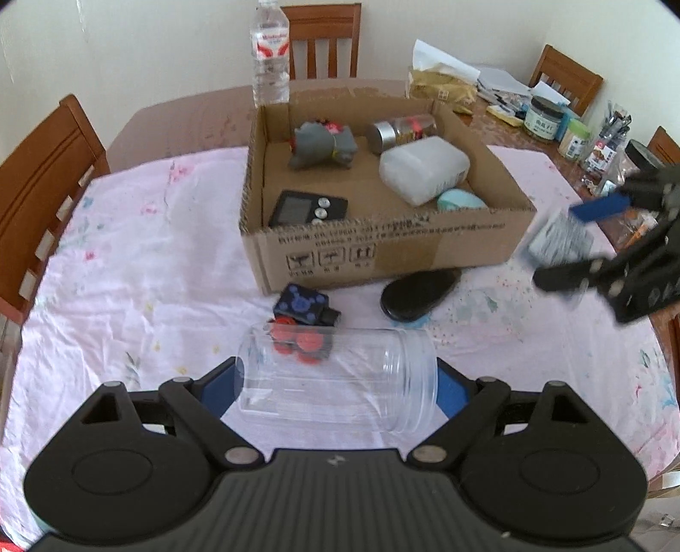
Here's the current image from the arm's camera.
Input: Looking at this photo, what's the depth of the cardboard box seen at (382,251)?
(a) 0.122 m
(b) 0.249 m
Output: b
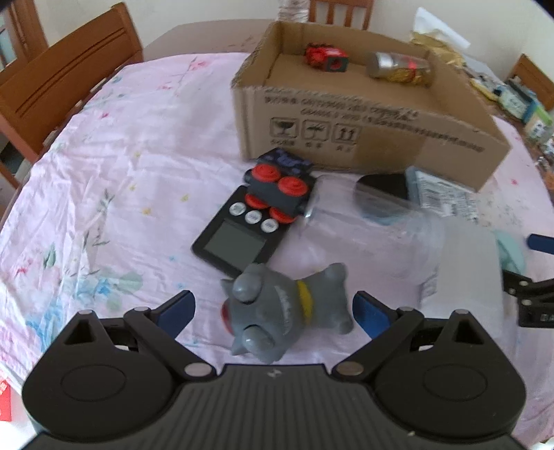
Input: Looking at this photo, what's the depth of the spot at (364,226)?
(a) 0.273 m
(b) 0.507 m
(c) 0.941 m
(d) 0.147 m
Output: d
